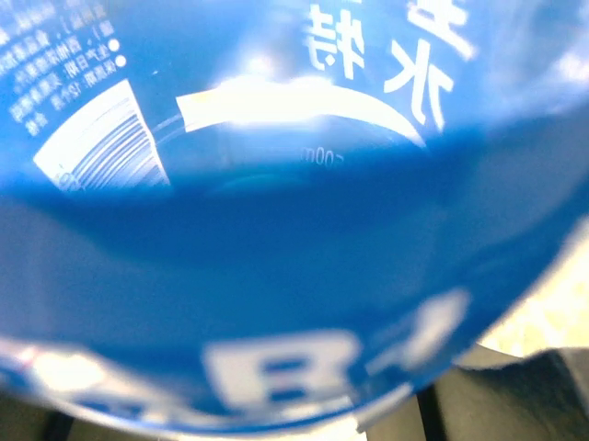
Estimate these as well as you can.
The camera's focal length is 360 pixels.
Point (548, 318) has a depth from the camera of 24.6 cm.
The distance from the camera to point (569, 281) is 24.9 cm.
The camera is separated from point (585, 290) by 24.4 cm.
